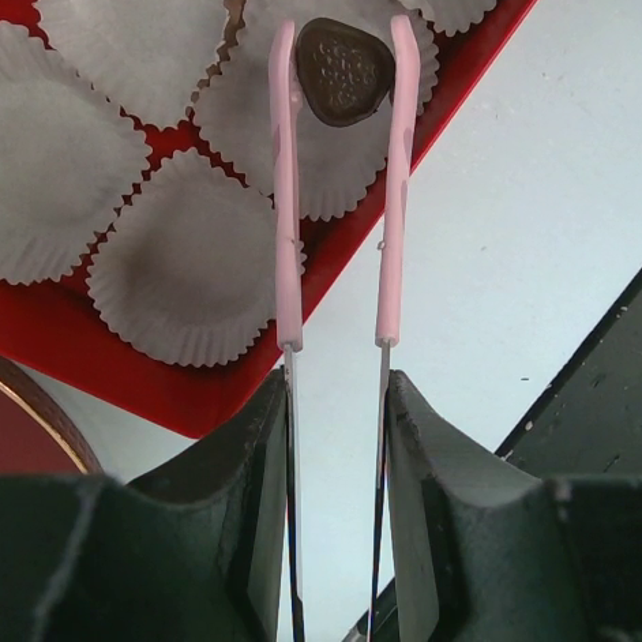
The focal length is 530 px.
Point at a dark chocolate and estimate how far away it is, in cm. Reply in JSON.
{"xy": [345, 66], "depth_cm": 15.9}
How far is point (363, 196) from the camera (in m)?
0.20
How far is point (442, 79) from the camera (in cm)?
18.5
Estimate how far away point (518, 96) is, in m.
0.22
